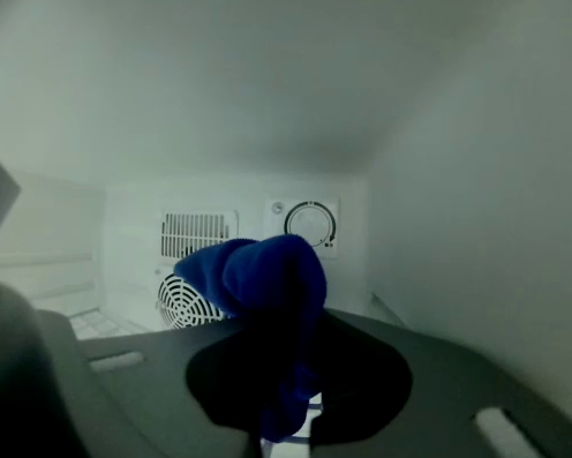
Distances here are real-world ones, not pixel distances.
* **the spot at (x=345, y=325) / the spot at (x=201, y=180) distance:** 17cm
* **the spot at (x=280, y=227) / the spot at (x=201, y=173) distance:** 9cm
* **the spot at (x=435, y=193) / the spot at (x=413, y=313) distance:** 6cm
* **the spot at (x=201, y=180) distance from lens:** 16cm
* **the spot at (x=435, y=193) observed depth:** 5cm
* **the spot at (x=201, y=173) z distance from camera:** 16cm
